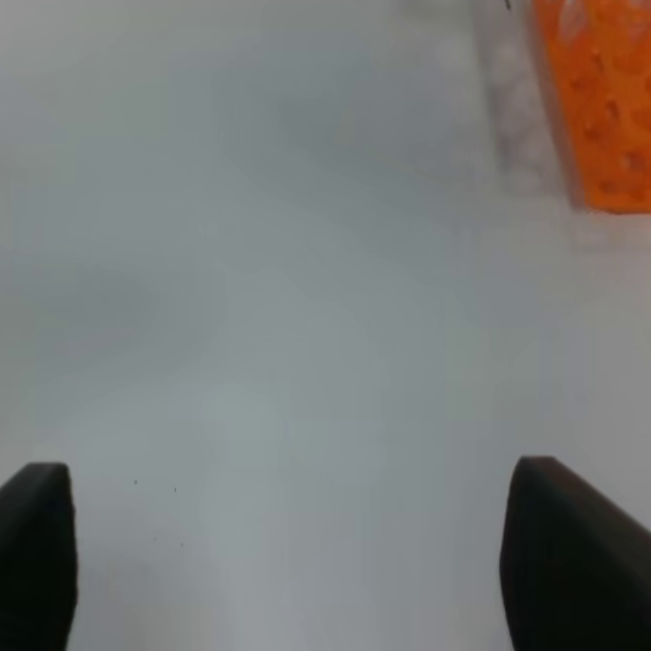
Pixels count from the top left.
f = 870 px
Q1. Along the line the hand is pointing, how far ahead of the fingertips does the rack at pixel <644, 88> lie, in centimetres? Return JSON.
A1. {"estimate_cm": 31.4}

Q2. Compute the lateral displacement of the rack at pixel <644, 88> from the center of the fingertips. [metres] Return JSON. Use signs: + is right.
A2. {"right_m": 0.173}

